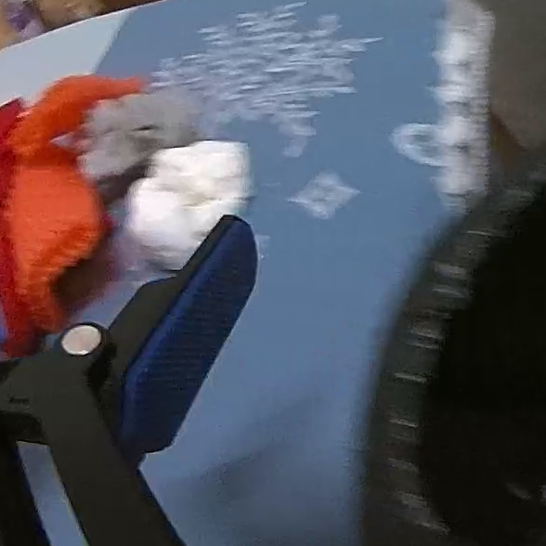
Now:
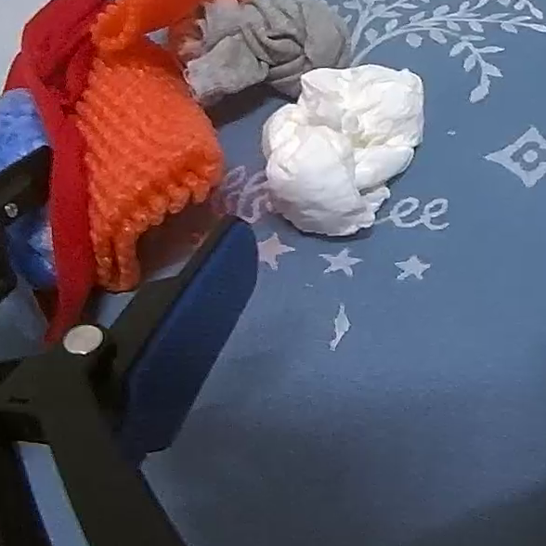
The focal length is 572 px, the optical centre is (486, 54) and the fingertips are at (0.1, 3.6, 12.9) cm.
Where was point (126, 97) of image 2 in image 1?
[39, 189]
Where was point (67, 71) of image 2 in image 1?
out of view
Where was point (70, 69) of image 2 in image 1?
out of view
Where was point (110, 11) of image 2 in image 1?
[23, 125]
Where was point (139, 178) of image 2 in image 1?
[46, 243]
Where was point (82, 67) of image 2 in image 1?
[6, 171]
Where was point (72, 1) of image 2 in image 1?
out of view
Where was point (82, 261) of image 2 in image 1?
[17, 311]
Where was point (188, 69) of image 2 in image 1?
[81, 161]
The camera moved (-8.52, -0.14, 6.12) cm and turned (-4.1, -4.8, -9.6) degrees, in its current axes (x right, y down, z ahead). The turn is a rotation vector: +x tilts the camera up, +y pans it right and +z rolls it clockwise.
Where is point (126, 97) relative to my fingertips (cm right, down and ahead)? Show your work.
In image 1: (39, 189)
Lens distortion: too large to triangulate
Depth ≈ 19.9 cm
Right of the camera ≈ -14.7 cm
Down from the camera ≈ 1.7 cm
From the fingertips = (right, down, depth) − fingertips = (-14.7, 1.7, 19.9) − (0.1, 3.6, 12.9) = (-14.8, -1.9, 7.0) cm
Between the fingers? no
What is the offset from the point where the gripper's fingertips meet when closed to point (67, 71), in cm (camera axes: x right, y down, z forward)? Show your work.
In image 1: out of view, so can't triangulate
Depth ≈ 20.0 cm
Right of the camera ≈ -18.3 cm
Down from the camera ≈ 0.7 cm
From the fingertips = (right, down, depth) − fingertips = (-18.3, 0.7, 20.0) − (0.1, 3.6, 12.9) = (-18.4, -2.9, 7.1) cm
Between the fingers? no
